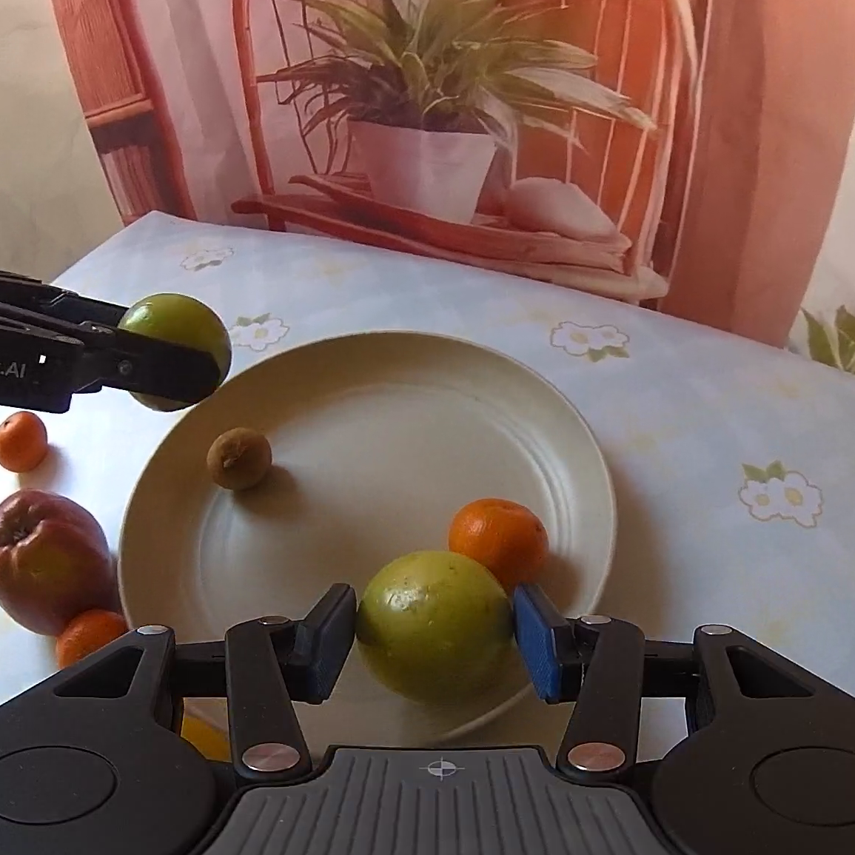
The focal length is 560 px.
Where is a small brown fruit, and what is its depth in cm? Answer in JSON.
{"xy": [239, 457], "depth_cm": 22.4}
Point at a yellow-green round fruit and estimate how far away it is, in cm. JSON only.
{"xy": [434, 622], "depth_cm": 12.8}
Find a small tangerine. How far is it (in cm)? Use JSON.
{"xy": [21, 441], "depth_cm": 25.1}
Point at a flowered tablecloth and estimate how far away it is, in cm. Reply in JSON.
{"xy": [794, 431], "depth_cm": 24.6}
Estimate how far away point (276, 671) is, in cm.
7.9
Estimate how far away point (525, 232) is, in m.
0.415
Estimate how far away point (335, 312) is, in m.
0.331
